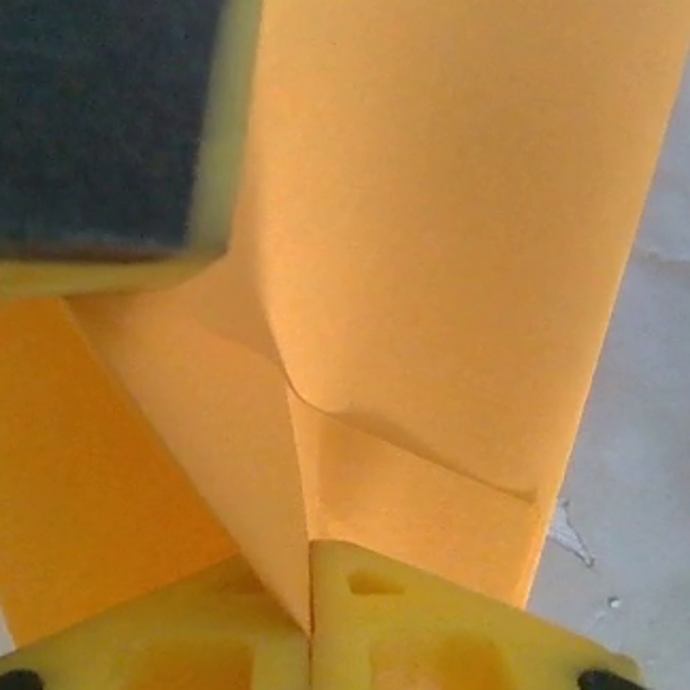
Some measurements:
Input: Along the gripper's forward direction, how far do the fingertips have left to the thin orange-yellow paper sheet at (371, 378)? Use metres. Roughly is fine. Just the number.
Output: 0.03
